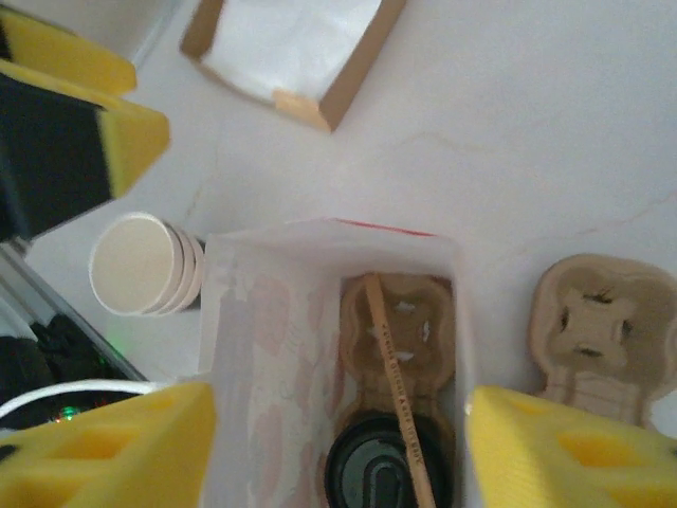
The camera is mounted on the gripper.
- If the two objects were slid sideways until they lined up along the camera's line of sight, which would block the other from view, the cardboard carrier at (397, 306) or the takeout coffee at (384, 478)?
- The takeout coffee.
- If a portrait-mode effect kept the foreground crisp and blurred the background, which of the cardboard carrier at (397, 306) or the takeout coffee at (384, 478) would end up blurrier?
- The cardboard carrier.
